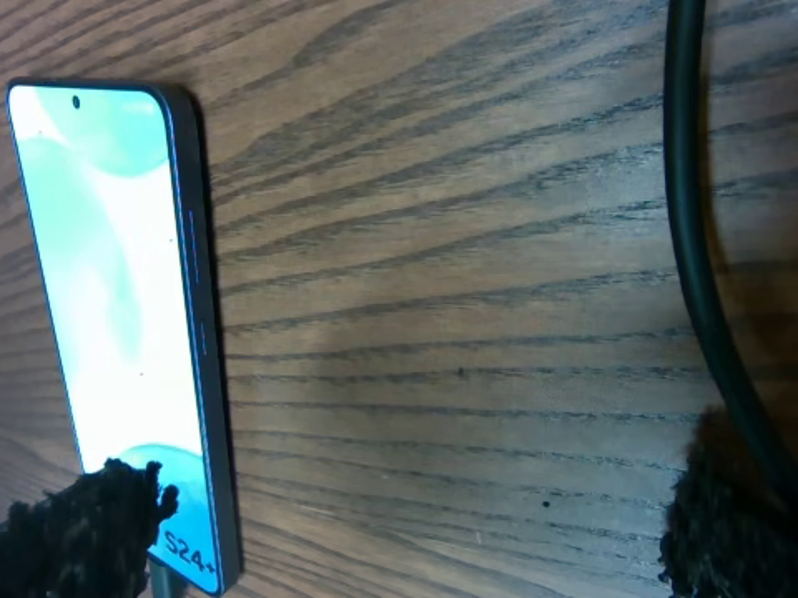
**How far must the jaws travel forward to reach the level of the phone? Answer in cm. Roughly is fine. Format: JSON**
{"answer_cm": 7}

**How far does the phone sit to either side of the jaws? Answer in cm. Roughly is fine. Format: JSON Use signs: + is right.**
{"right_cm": -8}

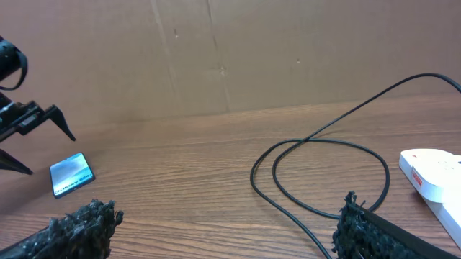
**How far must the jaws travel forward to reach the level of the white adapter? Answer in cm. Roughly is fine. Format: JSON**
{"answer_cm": 16}

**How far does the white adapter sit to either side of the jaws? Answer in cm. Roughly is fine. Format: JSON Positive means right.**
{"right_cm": 23}

